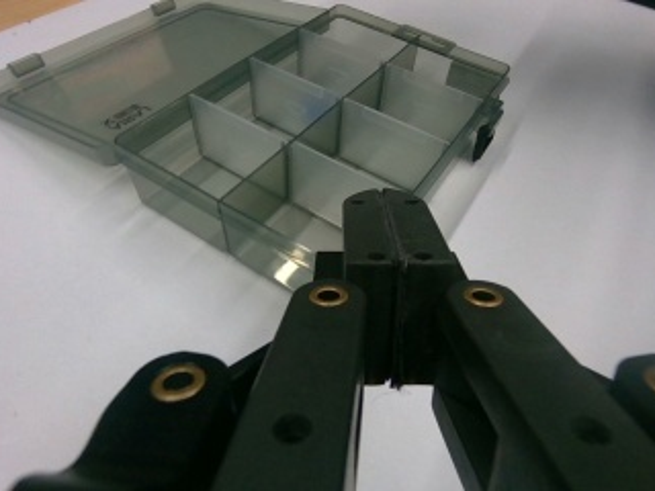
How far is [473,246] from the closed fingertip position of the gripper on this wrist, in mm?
138

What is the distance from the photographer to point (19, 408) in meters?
0.172

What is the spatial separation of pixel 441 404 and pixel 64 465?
0.146 m

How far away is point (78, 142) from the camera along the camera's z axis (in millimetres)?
241

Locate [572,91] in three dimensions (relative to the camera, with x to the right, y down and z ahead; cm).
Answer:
(19.5, -12.3, 34.3)

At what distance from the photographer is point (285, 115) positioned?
272mm

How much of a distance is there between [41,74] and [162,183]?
176 millimetres

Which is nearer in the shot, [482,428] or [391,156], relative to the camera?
[482,428]

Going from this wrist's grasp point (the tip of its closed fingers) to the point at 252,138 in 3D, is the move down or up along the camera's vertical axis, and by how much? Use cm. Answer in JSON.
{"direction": "up", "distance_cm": 5.6}

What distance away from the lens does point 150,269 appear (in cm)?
21.5

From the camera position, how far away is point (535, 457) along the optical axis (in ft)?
0.160

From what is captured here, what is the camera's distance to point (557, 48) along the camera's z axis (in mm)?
389

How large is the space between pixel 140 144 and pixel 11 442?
13.5 cm

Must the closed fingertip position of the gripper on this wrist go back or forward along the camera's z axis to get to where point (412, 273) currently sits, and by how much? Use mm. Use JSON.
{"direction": "back", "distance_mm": 28}

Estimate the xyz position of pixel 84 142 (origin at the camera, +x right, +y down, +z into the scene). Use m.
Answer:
(-0.127, -0.054, 0.240)

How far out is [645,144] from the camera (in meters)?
0.302

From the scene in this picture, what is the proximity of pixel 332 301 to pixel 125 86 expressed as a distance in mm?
283

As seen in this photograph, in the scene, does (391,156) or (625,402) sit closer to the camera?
(625,402)

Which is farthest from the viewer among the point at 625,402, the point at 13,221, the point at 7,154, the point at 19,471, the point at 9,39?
the point at 9,39

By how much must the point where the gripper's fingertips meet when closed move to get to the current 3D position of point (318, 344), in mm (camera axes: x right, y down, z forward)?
(-17, 13, -45)

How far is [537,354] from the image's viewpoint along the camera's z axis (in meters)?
0.062

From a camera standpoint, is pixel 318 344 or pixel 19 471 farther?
pixel 19 471

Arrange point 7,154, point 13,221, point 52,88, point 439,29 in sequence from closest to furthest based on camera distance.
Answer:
point 13,221 < point 7,154 < point 52,88 < point 439,29

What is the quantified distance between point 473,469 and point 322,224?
0.176 m

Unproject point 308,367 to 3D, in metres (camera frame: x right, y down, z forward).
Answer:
(-0.003, 0.017, 0.061)

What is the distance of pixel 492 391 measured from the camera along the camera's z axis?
6.0 cm

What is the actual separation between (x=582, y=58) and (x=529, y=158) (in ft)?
0.562
